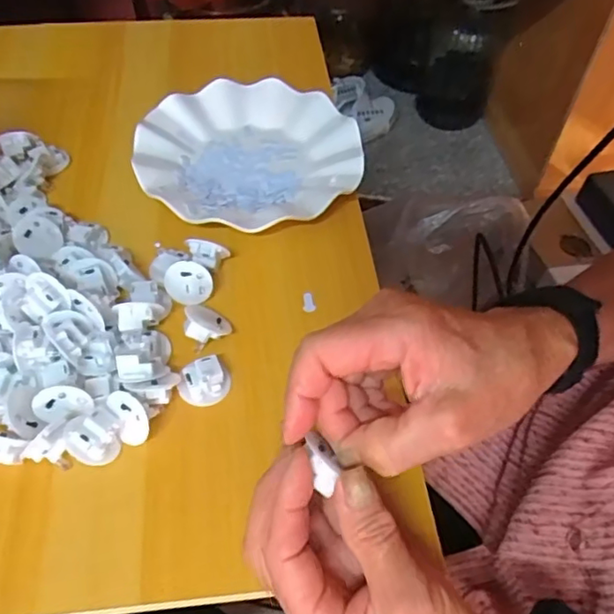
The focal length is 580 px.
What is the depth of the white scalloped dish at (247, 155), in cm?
48.6
